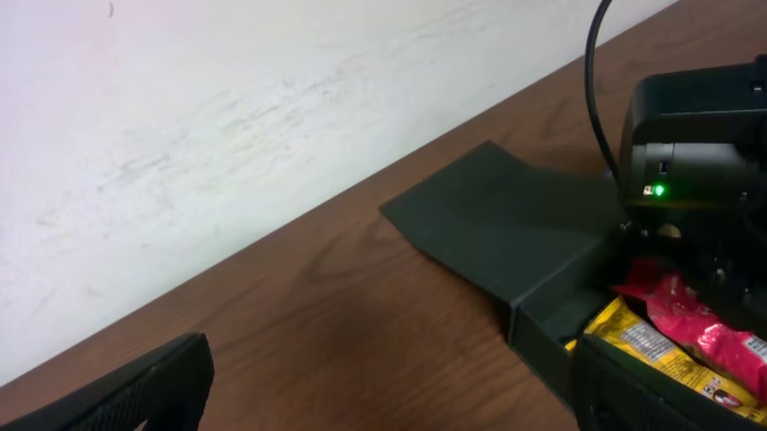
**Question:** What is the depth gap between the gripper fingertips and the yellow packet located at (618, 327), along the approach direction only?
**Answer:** Around 20.0 cm.

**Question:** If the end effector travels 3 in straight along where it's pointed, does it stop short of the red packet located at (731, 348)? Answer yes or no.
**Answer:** Yes.

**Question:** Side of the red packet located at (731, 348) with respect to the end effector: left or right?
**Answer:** Right.

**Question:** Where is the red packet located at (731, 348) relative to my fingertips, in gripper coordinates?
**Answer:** Right: 26.9 cm, down: 15.3 cm, forward: 15.4 cm.

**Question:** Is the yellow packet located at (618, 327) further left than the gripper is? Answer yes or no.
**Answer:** No.

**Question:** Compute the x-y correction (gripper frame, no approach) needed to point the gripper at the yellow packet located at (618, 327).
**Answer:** Right: 21.2 cm, down: 17.4 cm.

